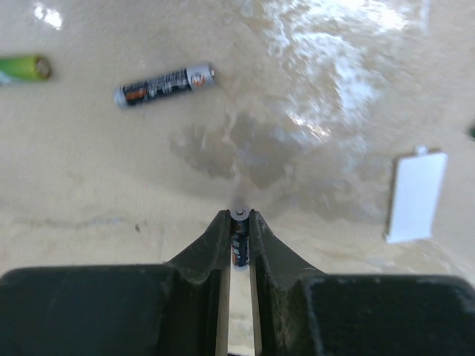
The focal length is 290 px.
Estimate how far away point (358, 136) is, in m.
0.14
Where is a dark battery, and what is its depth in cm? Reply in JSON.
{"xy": [240, 215], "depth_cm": 14.6}
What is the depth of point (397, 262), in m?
0.20
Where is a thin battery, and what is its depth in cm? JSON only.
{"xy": [195, 78], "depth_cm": 11.6}
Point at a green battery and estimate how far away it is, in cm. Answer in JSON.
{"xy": [25, 68], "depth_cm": 11.3}
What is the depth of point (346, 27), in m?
0.12
